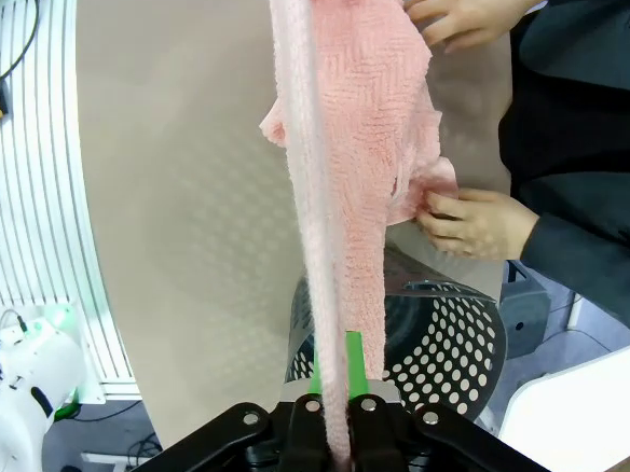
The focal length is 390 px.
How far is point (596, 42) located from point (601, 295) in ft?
1.022

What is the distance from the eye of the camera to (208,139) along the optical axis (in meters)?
0.462

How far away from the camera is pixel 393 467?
0.244 feet

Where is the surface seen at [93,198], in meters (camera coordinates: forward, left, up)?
(0.460, 0.295, 0.051)

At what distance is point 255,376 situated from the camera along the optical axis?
565 mm

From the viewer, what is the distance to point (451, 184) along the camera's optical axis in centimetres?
48.5

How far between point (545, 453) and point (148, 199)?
1065 millimetres

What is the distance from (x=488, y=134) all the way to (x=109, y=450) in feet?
7.387

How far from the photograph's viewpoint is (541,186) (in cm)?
47.0

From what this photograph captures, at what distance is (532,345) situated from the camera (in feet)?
4.053

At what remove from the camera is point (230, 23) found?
0.424 metres

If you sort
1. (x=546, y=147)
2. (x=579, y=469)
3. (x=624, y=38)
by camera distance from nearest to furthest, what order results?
(x=624, y=38) → (x=546, y=147) → (x=579, y=469)

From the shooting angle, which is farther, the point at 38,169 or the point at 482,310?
the point at 38,169

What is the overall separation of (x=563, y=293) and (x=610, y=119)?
168.0cm

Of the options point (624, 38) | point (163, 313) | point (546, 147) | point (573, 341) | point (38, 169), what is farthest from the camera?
point (573, 341)

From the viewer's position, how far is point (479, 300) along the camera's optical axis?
1.208 ft

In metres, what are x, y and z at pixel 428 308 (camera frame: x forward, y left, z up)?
(0.539, -0.164, -0.104)

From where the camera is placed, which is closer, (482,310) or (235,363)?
(482,310)

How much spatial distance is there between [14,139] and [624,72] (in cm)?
91.7

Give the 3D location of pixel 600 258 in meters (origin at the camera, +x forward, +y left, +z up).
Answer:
(0.379, -0.341, -0.024)

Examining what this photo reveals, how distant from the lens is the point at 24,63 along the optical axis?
509mm

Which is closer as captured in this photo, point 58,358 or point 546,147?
point 546,147

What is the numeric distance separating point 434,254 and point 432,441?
0.484m
